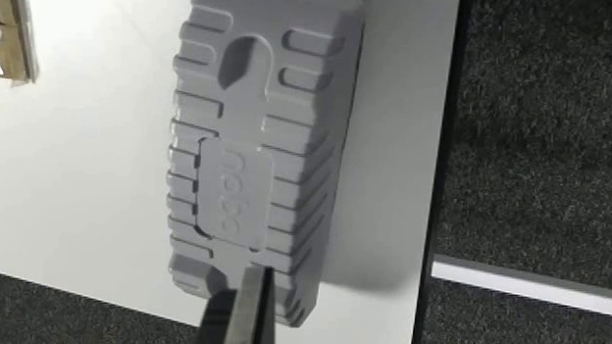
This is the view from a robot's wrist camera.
Looking through the camera, the table at [101, 153] is about 32.8 centimeters away.
Looking through the camera, the surface at [576, 127] is about 96.8 centimeters away.
Looking through the camera, the surface at [436, 297] is about 116.4 centimeters away.
Looking through the camera, the surface at [28, 312] is about 157.2 centimeters away.
Looking through the camera, the surface at [449, 336] is about 118.6 centimeters away.
Looking through the camera, the surface at [490, 169] is about 103.9 centimeters away.
A straight line from the surface at [28, 312] to the table at [101, 153] would be 140.1 centimeters long.
